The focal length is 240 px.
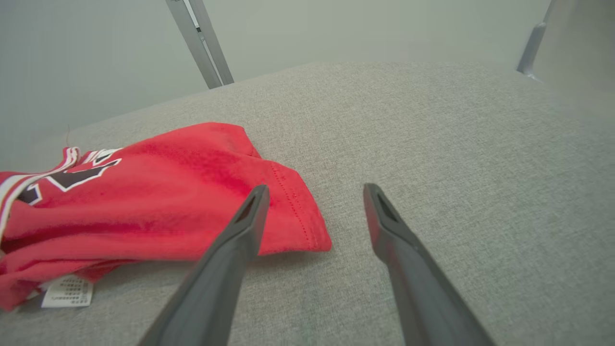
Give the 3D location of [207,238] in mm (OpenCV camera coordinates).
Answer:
(-63, 42, 149)

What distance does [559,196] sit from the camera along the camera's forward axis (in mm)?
164

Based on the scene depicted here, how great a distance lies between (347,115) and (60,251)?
255mm

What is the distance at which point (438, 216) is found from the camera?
0.545 feet

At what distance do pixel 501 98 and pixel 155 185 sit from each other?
0.34 m

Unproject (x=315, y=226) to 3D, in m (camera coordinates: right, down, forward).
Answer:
(0.005, 0.034, 0.149)

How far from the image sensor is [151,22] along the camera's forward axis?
0.54 m

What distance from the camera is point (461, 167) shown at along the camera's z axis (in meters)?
0.19

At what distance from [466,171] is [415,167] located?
38 mm

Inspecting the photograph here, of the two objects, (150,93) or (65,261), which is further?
(150,93)

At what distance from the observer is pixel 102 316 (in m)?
0.15

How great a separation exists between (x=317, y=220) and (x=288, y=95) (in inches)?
8.20

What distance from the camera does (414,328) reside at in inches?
2.38

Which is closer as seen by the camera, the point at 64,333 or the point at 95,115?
the point at 64,333

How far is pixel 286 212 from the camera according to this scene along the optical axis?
15.2cm

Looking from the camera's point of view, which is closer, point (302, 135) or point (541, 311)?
point (541, 311)

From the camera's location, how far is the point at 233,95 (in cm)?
34.4
